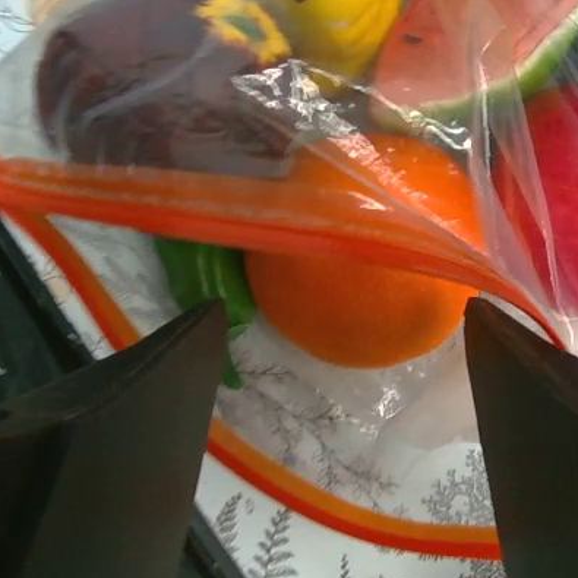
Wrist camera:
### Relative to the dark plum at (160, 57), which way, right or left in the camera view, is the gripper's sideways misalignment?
right

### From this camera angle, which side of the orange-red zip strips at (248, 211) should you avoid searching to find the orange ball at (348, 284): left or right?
left

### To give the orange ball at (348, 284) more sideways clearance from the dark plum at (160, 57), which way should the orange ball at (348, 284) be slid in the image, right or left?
right

